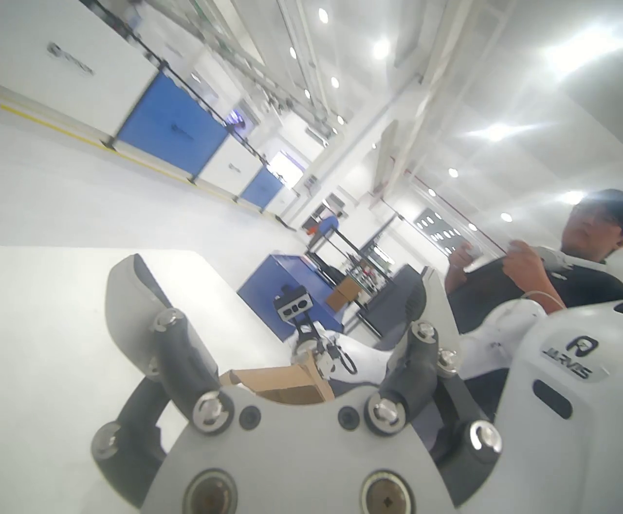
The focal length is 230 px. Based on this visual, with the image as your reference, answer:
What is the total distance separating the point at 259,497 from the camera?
4.6 centimetres

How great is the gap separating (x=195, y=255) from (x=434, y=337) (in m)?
0.92

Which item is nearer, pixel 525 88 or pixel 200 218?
pixel 200 218

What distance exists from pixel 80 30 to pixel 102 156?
113.8cm

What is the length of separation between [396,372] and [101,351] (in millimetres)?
516

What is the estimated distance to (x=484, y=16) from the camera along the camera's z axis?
132.00 inches

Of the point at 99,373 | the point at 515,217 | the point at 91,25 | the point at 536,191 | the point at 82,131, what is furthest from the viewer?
the point at 515,217

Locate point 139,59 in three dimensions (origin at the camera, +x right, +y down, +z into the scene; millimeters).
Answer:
(-1676, -2023, 2210)

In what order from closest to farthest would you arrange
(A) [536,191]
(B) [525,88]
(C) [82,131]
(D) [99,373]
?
(D) [99,373] → (C) [82,131] → (B) [525,88] → (A) [536,191]

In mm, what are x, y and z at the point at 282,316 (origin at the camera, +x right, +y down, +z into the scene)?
(-36, 104, 404)

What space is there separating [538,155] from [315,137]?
5394mm

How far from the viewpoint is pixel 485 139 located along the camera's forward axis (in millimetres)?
4946

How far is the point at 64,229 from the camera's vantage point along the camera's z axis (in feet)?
4.35

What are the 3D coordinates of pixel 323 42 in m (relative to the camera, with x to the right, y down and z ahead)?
(0.445, -4.673, 4.840)

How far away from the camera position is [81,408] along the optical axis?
0.30 metres

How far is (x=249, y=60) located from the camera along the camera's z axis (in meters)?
5.12

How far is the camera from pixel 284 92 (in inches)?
232.95

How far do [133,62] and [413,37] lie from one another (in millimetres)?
5205

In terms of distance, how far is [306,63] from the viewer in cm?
512.5

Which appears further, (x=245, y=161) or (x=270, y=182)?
(x=270, y=182)

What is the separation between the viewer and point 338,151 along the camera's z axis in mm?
6229

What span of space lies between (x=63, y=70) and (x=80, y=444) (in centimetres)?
311.7

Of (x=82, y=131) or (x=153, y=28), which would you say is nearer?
(x=82, y=131)
